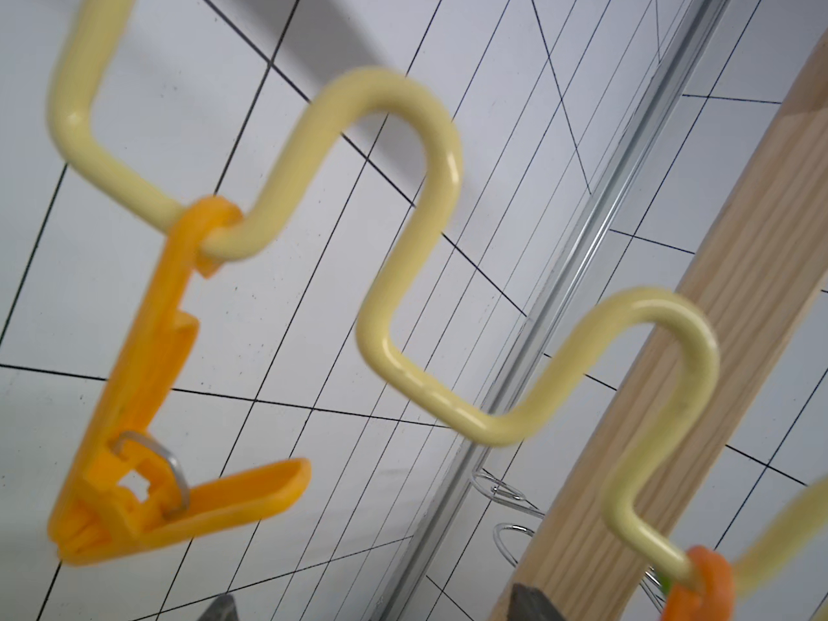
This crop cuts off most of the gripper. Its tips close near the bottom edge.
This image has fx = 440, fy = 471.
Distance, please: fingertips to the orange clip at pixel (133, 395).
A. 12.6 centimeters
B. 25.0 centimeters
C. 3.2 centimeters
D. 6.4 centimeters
D.
